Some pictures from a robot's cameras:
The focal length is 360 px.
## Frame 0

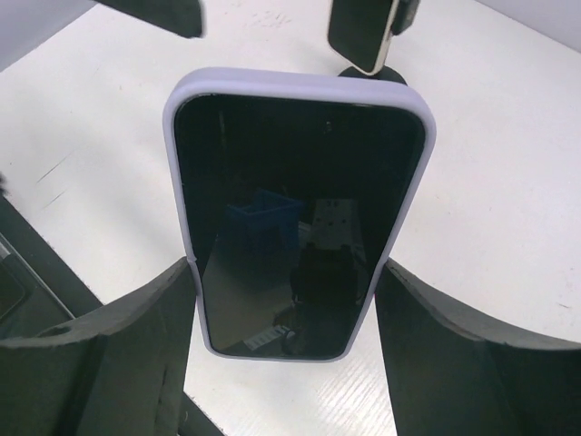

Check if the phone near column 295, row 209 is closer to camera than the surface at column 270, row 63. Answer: Yes.
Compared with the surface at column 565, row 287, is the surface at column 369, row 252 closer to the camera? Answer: Yes.
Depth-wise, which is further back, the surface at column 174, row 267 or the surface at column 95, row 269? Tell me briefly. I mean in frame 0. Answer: The surface at column 95, row 269, by depth.
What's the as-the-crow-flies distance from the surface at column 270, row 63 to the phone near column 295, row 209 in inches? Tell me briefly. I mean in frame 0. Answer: That's roughly 19.1in.
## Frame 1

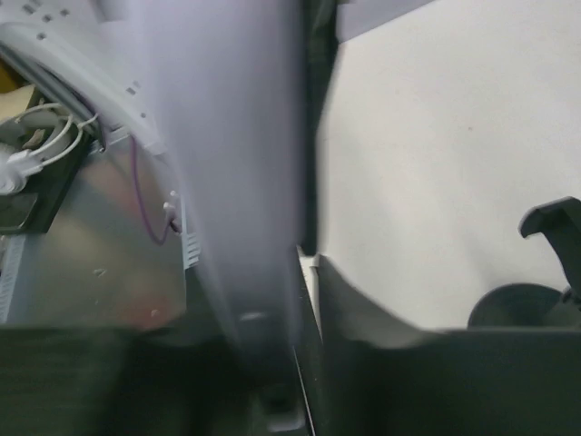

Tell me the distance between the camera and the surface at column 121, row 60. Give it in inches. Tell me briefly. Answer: Looks like 14.7in.
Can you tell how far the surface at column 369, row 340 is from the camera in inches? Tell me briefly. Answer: It's about 2.6in away.
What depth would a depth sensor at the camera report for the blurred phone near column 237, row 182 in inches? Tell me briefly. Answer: Maybe 2.3in.
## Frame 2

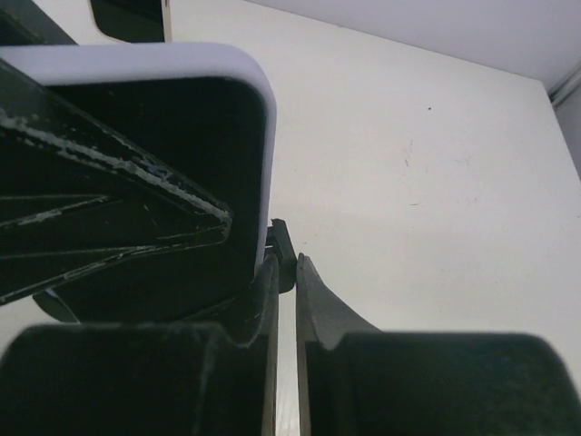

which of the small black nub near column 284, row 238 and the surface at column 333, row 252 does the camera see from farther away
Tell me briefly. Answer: The surface at column 333, row 252 is further away.
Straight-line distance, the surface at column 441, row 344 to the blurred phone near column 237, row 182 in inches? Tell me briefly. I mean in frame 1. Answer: About 1.6in apart.
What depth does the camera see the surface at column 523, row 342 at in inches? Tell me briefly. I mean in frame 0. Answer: It's roughly 2.5in from the lens.
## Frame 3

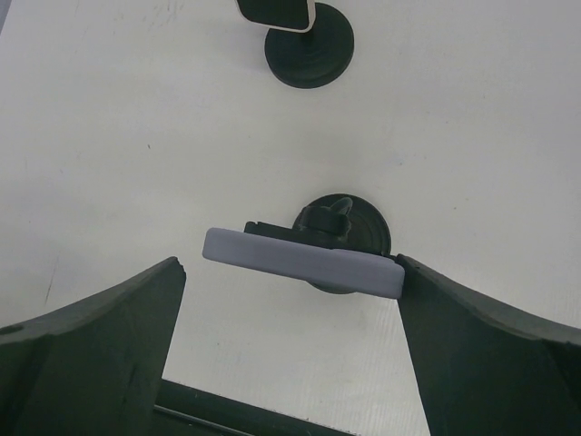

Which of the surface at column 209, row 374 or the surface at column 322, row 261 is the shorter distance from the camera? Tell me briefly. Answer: The closer one is the surface at column 322, row 261.
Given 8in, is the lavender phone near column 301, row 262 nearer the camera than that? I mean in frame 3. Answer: Yes.
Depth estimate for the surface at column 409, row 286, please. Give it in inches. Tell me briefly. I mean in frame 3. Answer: Its depth is about 5.1in.
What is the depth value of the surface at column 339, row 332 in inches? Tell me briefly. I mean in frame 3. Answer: Roughly 15.4in from the viewpoint.
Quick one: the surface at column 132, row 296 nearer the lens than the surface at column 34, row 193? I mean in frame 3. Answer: Yes.
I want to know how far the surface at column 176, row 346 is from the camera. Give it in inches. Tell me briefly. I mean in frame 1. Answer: The camera is 1.6in from the surface at column 176, row 346.
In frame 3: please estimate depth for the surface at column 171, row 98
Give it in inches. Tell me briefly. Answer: Looks like 18.5in.
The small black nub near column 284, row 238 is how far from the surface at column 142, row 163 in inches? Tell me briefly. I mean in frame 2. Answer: Approximately 2.5in.
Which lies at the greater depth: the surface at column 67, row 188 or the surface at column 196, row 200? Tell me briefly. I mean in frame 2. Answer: The surface at column 196, row 200 is further away.
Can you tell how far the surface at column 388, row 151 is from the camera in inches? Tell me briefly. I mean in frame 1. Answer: The surface at column 388, row 151 sits about 19.6in away.
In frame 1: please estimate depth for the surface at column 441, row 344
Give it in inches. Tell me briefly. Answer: The camera is 1.3in from the surface at column 441, row 344.
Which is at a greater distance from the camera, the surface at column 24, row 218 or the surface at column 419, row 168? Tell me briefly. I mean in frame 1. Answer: The surface at column 24, row 218 sits farther back.
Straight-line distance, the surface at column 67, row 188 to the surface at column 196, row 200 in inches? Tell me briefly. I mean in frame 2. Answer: ~1.4in
